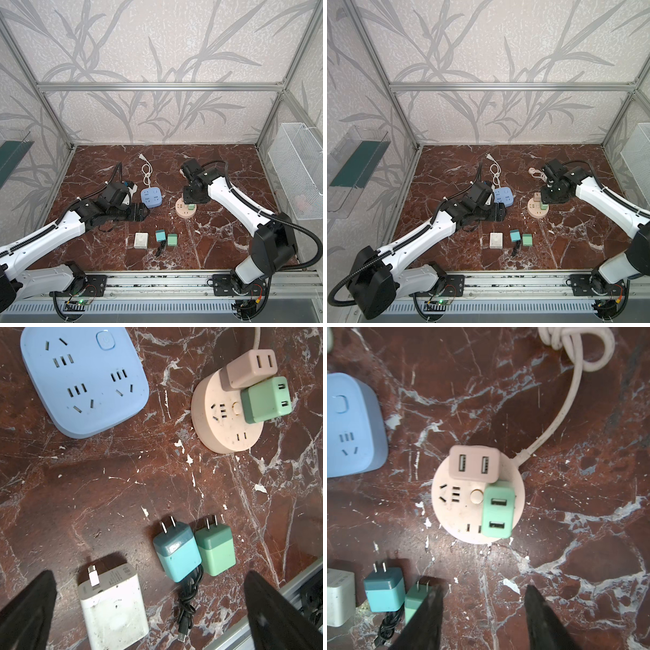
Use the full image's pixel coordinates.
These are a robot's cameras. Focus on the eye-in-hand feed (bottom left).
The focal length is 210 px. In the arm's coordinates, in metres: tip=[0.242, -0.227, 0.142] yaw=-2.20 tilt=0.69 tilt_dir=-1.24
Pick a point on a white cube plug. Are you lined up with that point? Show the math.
White cube plug: at (114, 612)
Going straight down, the gripper lands at: (94, 529)
Error right in the picture ≈ 0.013 m
Error up in the picture ≈ -0.065 m
Picture right, in the arm's axes = (cos(yaw), sin(yaw)) = (cos(-2.20), sin(-2.20)) = (-0.589, -0.808)
Picture up, in the arm's axes = (-sin(yaw), cos(yaw)) = (0.808, -0.589)
Move = error right × picture right + error up × picture up = 0.013 × (-0.589, -0.808) + (-0.065) × (0.808, -0.589) = (-0.060, 0.028) m
New position = tip + move = (0.242, -0.227) + (-0.060, 0.028) = (0.182, -0.199) m
Length of the move = √((-0.060)² + 0.028²) = 0.066 m
Lined up (within 0.02 m)? 0.066 ≥ 0.02, so no
